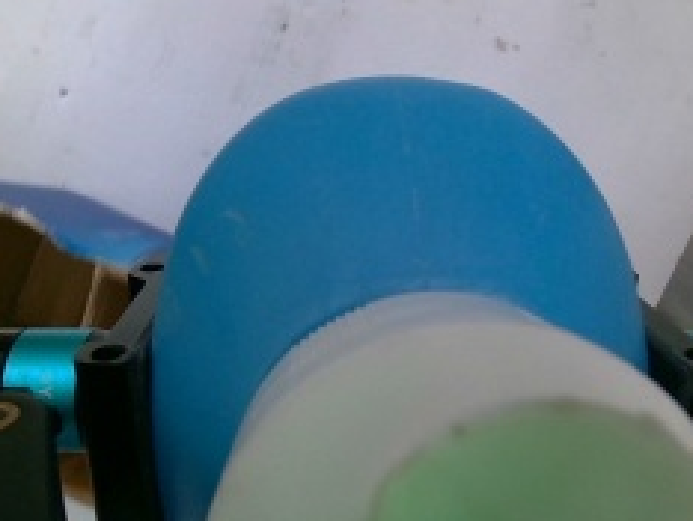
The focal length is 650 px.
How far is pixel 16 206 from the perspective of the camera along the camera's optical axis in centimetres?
27.4

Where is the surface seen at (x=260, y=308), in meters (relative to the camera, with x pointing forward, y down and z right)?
(0.077, 0.006, -0.010)

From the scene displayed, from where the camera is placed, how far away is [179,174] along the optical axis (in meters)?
0.42

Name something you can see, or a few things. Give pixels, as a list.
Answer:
- bottle (403, 317)

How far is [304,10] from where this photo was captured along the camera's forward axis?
0.41 m

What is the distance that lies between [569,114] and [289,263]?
0.39 m

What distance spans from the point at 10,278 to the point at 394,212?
39.0 centimetres

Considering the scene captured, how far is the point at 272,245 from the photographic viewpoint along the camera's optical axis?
0.262ft

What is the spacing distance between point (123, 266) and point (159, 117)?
18.2cm

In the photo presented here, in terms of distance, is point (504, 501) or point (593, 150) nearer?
point (504, 501)

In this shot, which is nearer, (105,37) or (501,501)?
(501,501)

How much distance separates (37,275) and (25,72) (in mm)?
132

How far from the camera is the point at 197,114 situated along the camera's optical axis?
0.42 metres

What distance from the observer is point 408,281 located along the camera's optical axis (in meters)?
0.07

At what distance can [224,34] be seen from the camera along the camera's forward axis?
1.355 feet

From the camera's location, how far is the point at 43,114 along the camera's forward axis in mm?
416

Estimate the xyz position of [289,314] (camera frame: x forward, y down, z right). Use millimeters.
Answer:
(76, 6, -7)

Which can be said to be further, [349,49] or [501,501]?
[349,49]
